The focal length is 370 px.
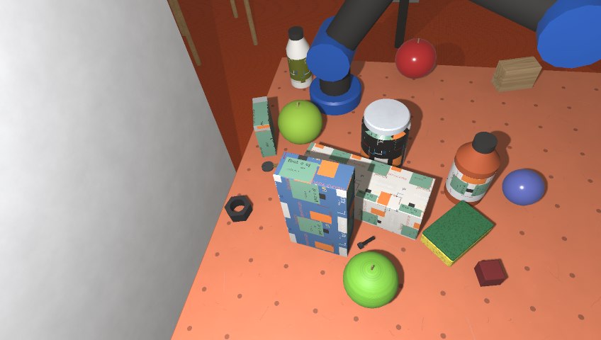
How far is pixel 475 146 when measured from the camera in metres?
0.52

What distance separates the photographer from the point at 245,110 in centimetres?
200.0

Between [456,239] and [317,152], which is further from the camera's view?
[317,152]

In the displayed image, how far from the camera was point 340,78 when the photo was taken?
0.68 meters

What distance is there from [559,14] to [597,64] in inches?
79.45

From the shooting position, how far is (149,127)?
833 mm

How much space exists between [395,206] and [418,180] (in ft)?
0.19

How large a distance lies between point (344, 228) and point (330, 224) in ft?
0.06

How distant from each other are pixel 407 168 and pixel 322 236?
22.0cm

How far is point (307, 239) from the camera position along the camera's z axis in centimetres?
56.4

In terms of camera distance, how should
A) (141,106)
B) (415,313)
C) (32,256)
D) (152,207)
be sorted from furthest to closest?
(152,207), (141,106), (32,256), (415,313)

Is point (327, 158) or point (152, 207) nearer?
point (327, 158)

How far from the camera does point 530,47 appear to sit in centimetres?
207.1

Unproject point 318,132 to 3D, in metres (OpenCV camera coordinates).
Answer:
(0.033, -0.069, 0.680)

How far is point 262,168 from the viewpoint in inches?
26.86

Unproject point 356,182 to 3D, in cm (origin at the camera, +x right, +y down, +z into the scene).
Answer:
(8.6, 1.9, 56.5)

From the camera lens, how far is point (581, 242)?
1.780 feet
